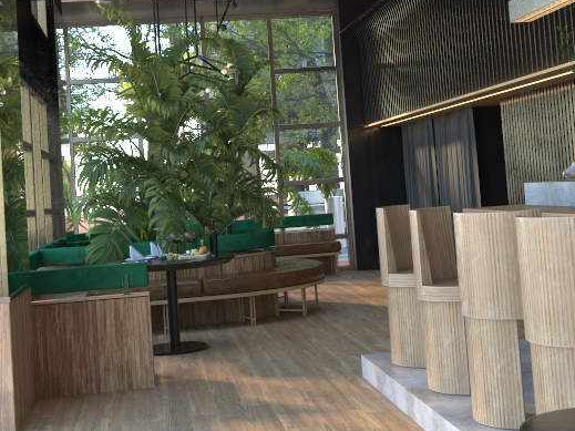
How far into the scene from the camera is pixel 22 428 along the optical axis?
5874mm

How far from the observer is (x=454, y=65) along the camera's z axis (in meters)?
9.89

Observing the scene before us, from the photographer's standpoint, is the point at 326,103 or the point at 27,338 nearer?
the point at 27,338

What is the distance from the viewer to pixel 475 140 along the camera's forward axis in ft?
36.5

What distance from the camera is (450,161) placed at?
11882mm

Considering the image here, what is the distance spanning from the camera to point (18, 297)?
6045 mm

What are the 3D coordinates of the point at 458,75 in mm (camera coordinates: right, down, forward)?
(1713, -1401, 9792)

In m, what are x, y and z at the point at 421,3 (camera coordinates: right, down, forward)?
(1.50, -2.37, 10.85)

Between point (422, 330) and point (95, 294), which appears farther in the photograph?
point (95, 294)

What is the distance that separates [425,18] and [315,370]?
5174 mm

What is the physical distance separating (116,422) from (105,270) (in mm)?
1254

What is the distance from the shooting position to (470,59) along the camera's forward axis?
939 centimetres

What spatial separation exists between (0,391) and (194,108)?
5076 mm

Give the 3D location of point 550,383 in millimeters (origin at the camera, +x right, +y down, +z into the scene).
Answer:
(990, 629, 3783)

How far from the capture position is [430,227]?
5.60m

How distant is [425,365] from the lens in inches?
237

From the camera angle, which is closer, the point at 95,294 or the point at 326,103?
the point at 95,294

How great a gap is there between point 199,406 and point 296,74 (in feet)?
28.5

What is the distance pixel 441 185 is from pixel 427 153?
0.57 m

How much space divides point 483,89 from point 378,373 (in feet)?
12.4

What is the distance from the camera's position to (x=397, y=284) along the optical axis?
6.04 meters

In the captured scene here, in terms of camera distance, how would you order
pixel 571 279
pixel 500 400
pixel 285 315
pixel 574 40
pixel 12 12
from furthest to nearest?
pixel 285 315 → pixel 574 40 → pixel 12 12 → pixel 500 400 → pixel 571 279

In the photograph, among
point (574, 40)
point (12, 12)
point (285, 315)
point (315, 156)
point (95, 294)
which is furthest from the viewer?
point (315, 156)
